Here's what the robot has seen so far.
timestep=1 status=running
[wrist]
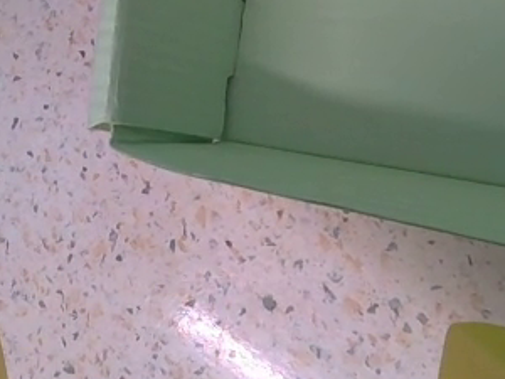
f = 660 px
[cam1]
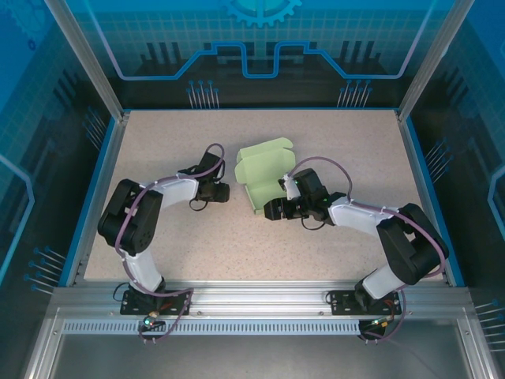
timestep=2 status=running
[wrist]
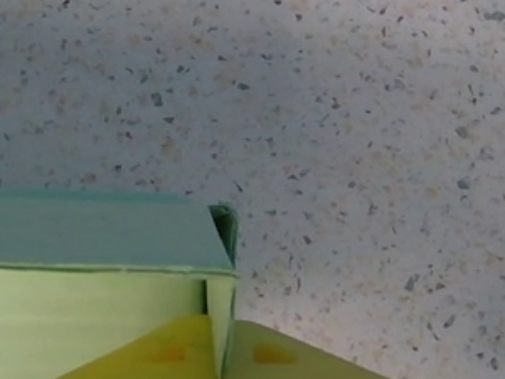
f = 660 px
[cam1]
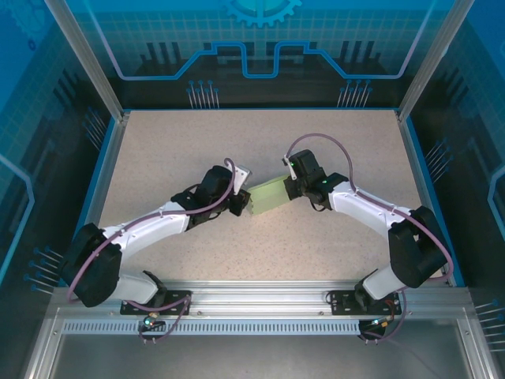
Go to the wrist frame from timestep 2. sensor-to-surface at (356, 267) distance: 211mm.
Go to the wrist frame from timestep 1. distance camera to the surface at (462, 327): 91mm.
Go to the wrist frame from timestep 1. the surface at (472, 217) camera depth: 109mm.
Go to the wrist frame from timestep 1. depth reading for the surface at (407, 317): 141mm.
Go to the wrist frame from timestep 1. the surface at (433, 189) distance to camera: 126mm.
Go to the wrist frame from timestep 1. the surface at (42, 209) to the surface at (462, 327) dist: 142mm.
